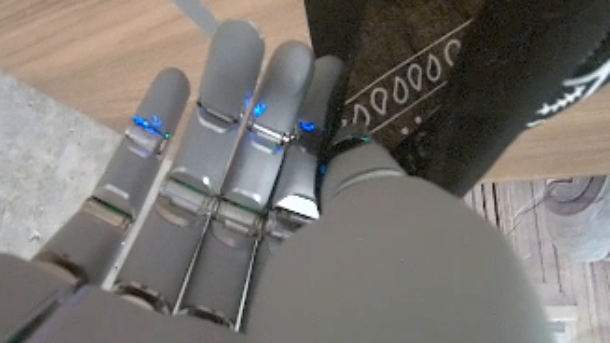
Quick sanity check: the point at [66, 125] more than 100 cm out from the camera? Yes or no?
No.

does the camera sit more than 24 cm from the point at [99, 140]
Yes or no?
Yes.

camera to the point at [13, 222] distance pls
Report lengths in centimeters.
Approximately 36.3 cm.

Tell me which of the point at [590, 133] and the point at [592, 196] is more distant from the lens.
The point at [592, 196].

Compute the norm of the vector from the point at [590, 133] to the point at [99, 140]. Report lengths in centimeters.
Approximately 52.3 cm.

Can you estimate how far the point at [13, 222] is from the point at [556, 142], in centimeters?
Approximately 56.0 cm.

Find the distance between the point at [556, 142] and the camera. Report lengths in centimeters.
Approximately 48.4 cm.

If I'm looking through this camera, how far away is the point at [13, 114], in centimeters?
Approximately 37.6 cm.

